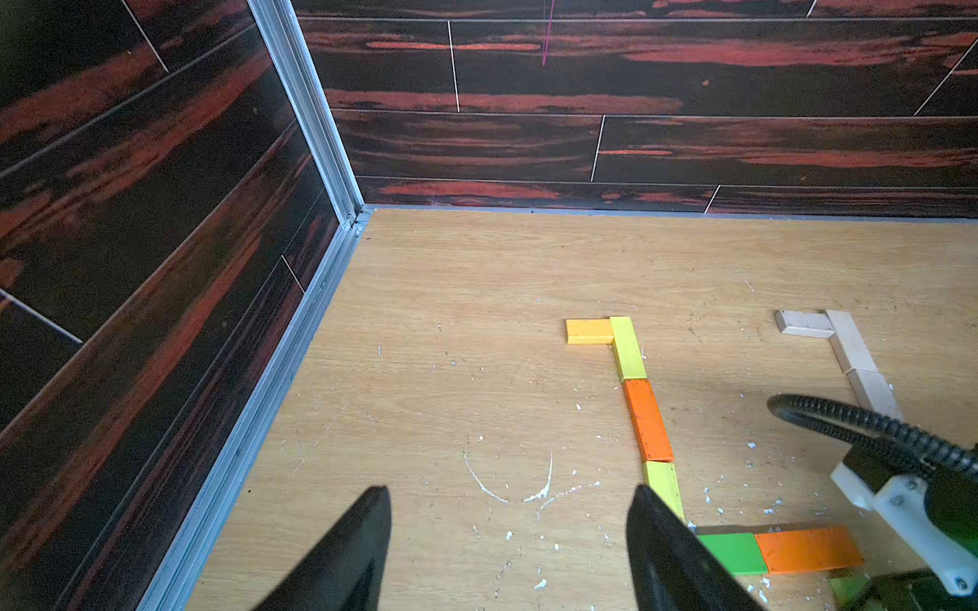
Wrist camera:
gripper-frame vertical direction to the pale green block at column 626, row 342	down
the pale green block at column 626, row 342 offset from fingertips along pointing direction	0.31 meters
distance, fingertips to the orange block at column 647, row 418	0.33 meters
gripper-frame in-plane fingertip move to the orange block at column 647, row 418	0.16 meters right / 0.18 meters down
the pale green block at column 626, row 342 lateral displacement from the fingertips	0.16 meters right
